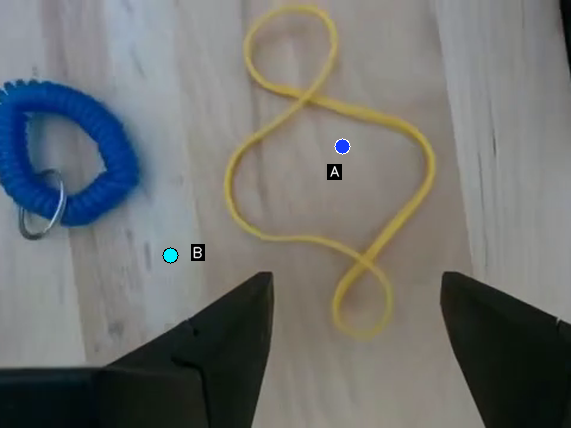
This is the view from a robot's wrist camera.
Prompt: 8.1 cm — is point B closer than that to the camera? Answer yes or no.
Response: no

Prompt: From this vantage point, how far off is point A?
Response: approximately 14.7 cm

